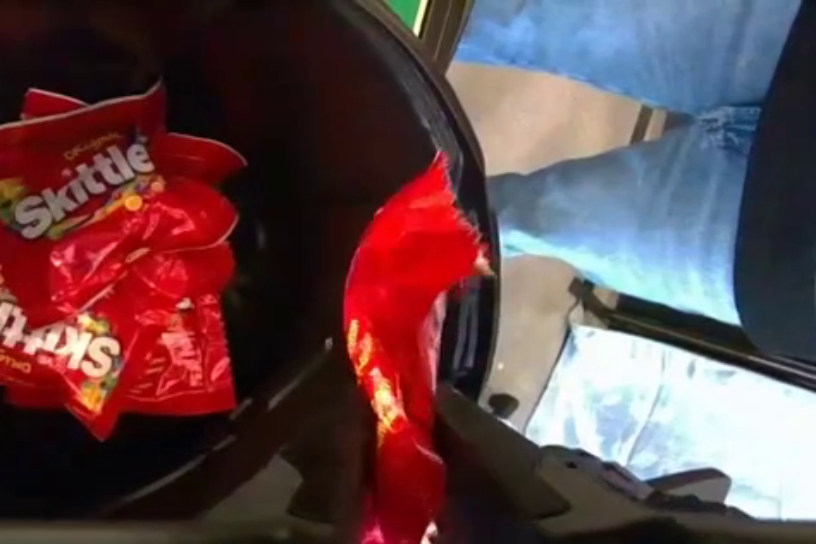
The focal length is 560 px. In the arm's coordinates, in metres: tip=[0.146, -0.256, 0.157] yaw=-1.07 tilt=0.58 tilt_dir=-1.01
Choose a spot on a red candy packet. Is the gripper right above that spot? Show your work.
Red candy packet: pixel (396, 345)
Going straight down, the gripper lands at: (201, 285)
Gap right in the picture ≈ -0.010 m, ignoring height (the point only appears right of the landing spot because of the viewpoint)
Gap up in the picture ≈ 0.019 m, ignoring height (the point only appears below the landing spot because of the viewpoint)
Picture right, in the arm's axes = (cos(yaw), sin(yaw)) = (cos(-1.07), sin(-1.07)) = (0.480, -0.877)
Picture up, in the arm's axes = (-sin(yaw), cos(yaw)) = (0.877, 0.480)
Move = gap right · picture right + gap up · picture up = -0.010 · (0.480, -0.877) + 0.019 · (0.877, 0.480) = (0.012, 0.018) m
Target = tip + move = (0.146, -0.256) + (0.012, 0.018) = (0.158, -0.238) m
Distance to move = √(0.012² + 0.018²) = 0.022 m
Lined up (within 0.02 m)? 0.022 ≥ 0.02, so no
